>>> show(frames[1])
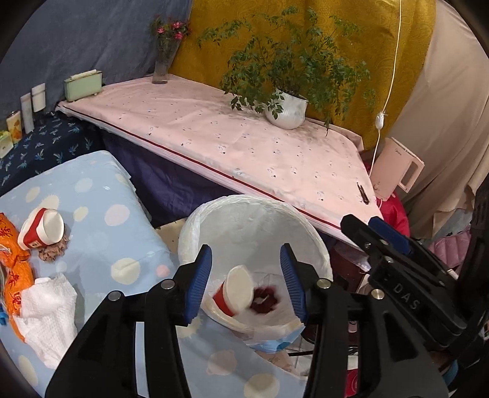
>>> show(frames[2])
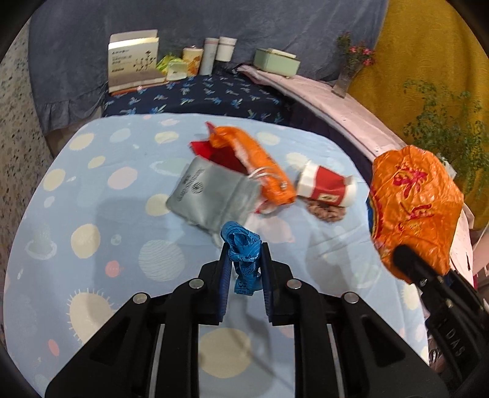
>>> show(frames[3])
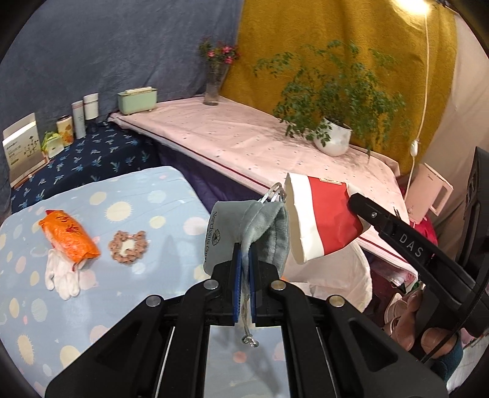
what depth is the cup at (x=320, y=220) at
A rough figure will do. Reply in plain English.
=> 16 cm or so.
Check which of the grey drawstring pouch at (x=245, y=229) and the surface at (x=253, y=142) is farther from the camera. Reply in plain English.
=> Probably the surface at (x=253, y=142).
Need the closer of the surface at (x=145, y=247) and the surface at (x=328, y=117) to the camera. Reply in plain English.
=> the surface at (x=145, y=247)
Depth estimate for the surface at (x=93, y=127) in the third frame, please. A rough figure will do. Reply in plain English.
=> Looks like 70 cm.
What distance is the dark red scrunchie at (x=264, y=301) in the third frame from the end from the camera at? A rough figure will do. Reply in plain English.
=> Roughly 37 cm.
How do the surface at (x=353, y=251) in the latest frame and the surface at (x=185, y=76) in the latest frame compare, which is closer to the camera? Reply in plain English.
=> The surface at (x=353, y=251) in the latest frame is closer to the camera.
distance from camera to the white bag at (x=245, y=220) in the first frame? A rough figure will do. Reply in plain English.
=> Roughly 39 cm.
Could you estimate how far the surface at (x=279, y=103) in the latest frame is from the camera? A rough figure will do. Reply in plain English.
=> Maybe 72 cm.
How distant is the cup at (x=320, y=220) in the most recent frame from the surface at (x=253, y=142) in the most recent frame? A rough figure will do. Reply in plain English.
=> About 54 cm.
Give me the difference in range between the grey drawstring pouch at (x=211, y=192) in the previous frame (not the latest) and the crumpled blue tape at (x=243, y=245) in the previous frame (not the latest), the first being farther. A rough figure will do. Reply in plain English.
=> The grey drawstring pouch at (x=211, y=192) in the previous frame (not the latest) is farther by 10 cm.
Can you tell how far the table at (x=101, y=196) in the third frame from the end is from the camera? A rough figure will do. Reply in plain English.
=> It's 28 cm away.
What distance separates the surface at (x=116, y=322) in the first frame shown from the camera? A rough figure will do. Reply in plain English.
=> I'd estimate 5 cm.
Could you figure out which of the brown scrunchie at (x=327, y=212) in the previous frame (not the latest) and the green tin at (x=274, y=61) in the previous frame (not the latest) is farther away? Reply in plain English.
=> That's the green tin.
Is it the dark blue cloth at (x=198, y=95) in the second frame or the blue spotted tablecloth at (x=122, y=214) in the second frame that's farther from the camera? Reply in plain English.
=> The dark blue cloth is the more distant one.
